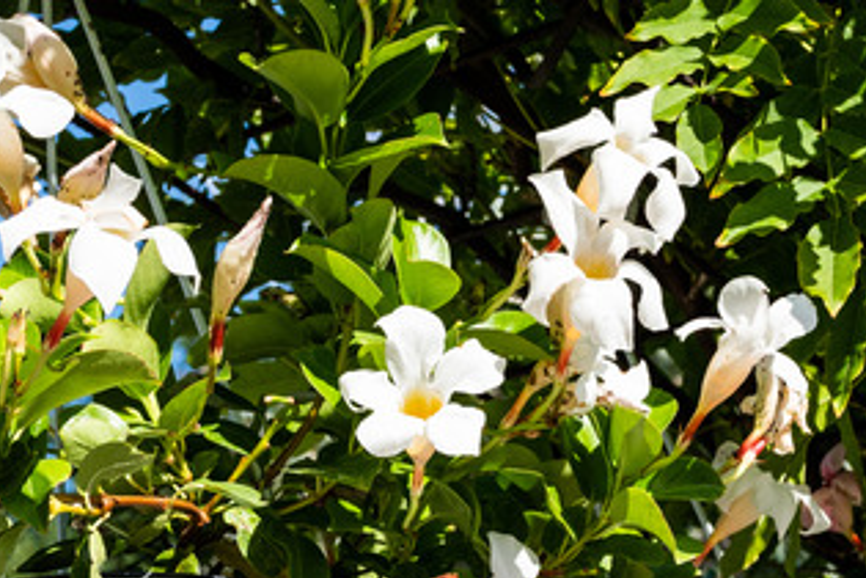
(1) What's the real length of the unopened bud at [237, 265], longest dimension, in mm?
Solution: ~69 mm
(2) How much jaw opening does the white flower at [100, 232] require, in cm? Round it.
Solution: ~9 cm
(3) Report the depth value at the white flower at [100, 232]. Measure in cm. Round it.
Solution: ~134 cm
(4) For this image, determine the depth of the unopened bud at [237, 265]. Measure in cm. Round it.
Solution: ~135 cm
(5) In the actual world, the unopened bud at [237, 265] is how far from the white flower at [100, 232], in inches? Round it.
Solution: ~3 in
